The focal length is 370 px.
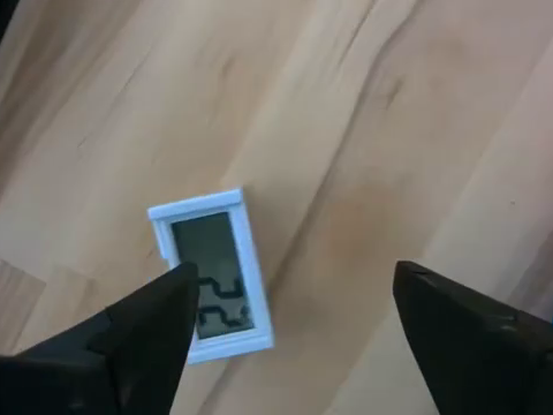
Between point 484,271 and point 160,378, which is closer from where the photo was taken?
point 160,378

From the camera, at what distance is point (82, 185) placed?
14.4 cm

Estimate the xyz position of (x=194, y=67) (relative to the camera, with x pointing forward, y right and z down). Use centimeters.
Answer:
(14.1, -3.1, -5.3)

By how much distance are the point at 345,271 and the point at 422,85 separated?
80mm

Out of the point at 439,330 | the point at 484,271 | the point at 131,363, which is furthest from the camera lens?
the point at 484,271

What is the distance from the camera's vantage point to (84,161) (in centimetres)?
14.3

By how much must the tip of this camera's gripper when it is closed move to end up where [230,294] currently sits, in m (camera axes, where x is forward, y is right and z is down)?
(0.031, -0.024, 0.013)

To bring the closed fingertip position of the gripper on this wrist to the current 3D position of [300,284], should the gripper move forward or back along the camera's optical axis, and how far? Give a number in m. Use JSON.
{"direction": "forward", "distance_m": 0.046}

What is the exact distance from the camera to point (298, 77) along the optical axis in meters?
0.144

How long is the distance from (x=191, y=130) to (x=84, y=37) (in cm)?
5.2

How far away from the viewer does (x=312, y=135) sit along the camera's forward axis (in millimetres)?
148

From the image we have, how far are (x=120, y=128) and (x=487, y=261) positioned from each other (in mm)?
159

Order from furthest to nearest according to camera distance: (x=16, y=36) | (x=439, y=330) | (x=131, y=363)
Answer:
(x=16, y=36) > (x=439, y=330) > (x=131, y=363)

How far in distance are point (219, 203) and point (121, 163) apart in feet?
0.147

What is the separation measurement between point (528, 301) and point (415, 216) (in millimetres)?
64

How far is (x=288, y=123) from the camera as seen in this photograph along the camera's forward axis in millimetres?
146

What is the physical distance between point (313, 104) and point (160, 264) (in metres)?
0.089

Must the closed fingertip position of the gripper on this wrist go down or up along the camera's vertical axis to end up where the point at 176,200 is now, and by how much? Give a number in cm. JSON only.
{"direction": "up", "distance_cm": 2.3}

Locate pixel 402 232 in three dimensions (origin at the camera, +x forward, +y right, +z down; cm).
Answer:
(15.5, 5.2, 1.0)

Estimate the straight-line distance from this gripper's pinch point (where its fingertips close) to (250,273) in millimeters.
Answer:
32

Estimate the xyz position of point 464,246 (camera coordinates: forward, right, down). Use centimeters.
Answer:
(15.7, 7.9, 1.6)

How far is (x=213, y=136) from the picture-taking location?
5.72 inches

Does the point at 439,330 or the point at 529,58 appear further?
the point at 529,58

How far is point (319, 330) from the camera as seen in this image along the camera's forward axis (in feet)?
0.520

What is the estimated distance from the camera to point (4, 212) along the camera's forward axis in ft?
0.472

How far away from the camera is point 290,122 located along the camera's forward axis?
14.6 cm

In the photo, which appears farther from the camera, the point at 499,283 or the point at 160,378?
the point at 499,283
